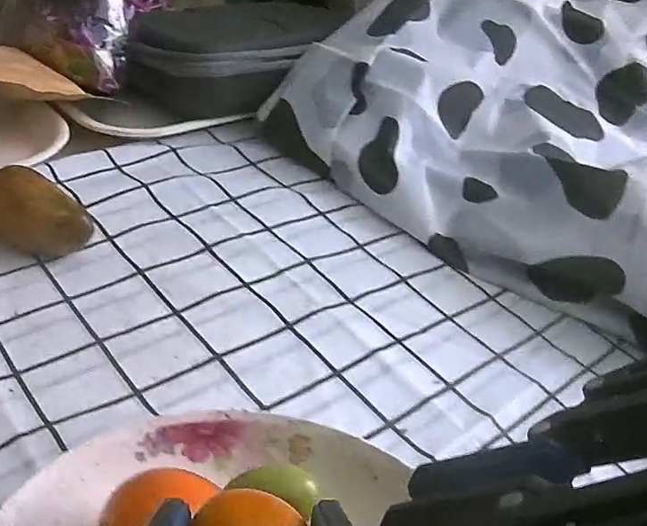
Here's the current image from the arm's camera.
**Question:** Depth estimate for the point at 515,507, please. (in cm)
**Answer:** 15.0

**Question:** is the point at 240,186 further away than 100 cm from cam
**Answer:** no

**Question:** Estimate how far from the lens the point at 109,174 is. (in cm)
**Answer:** 44.7

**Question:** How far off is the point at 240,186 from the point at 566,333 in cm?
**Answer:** 24.1

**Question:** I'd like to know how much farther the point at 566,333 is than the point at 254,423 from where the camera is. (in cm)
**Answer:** 14.8

